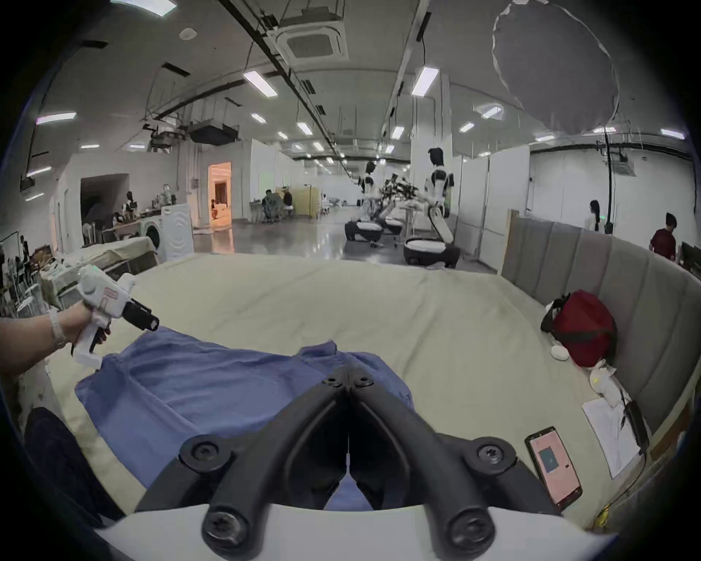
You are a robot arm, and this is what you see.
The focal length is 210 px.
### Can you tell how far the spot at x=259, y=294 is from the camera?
approx. 0.655m

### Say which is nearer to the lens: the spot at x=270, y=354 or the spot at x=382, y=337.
the spot at x=270, y=354

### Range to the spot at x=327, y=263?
approx. 1.026m

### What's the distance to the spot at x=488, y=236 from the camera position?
approx. 2.669m

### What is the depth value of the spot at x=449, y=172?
approx. 2.067m

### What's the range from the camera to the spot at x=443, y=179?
approx. 2.054m

